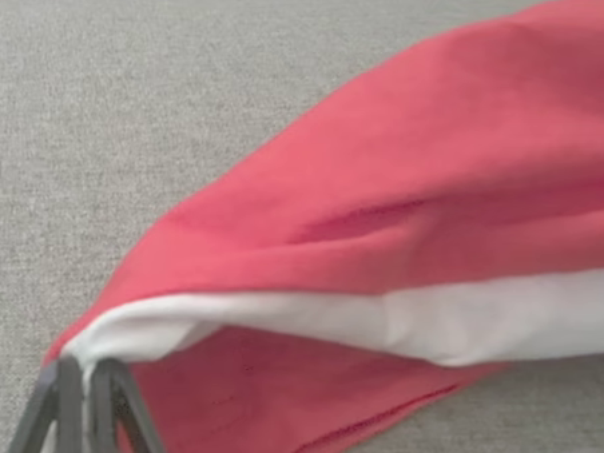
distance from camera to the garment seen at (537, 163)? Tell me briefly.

Depth: 0.142 m.

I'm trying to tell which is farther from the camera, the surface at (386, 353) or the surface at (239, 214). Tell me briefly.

The surface at (386, 353) is farther.

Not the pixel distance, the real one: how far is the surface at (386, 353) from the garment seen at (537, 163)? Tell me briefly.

approx 0.045 m

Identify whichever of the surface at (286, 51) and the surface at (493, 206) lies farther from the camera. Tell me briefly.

I think the surface at (286, 51).

